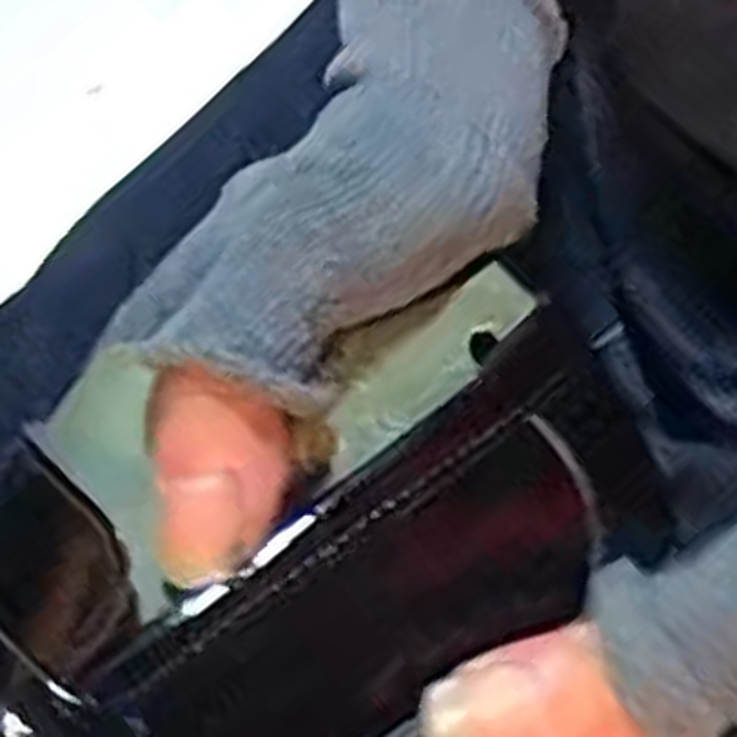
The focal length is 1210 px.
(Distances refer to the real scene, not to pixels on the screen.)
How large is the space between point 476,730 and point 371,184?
10.8 centimetres

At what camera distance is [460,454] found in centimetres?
25.3

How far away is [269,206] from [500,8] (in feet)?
0.271

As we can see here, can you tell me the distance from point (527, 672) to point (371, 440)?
53 millimetres

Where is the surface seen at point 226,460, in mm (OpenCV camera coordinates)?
(-27, 17, 232)

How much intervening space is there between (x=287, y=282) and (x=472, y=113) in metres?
0.071

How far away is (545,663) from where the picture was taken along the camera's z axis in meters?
0.240

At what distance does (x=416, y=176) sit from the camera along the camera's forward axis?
0.264 meters

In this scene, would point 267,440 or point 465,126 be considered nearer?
point 267,440

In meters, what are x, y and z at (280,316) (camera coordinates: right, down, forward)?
(-0.017, -0.010, 0.236)

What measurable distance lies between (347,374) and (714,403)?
119 mm

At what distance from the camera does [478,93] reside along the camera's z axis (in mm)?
283

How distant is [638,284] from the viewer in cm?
34.2

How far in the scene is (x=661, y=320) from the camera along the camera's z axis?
0.339 m

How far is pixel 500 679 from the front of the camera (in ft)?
0.779

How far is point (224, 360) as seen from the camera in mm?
228

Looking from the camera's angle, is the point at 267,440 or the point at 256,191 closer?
the point at 267,440

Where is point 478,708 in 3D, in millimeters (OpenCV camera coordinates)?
(19, 61, 234)

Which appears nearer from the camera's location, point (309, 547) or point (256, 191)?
point (309, 547)

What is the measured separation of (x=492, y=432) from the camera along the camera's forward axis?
0.255m
